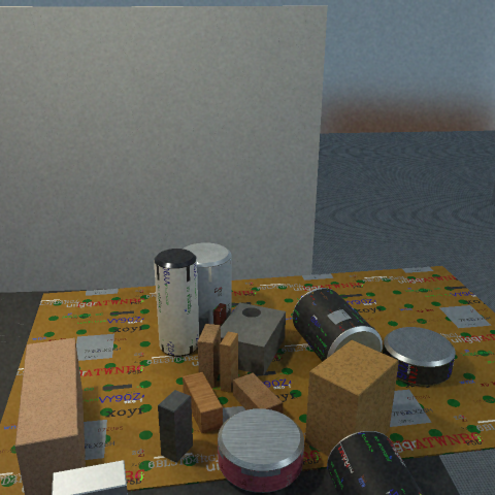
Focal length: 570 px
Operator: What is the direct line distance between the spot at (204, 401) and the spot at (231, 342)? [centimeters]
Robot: 7.4 cm
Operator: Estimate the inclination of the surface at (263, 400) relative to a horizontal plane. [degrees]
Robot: 0°
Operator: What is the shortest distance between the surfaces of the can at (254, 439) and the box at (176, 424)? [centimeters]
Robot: 3.0 cm
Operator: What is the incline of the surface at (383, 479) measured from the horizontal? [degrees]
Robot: 9°
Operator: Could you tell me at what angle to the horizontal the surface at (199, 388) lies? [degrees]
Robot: 0°
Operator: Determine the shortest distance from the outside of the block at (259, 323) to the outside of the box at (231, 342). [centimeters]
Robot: 1.8 cm
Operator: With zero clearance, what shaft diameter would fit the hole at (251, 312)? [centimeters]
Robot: 2.5 cm
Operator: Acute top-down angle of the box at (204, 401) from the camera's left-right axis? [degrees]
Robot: 67°
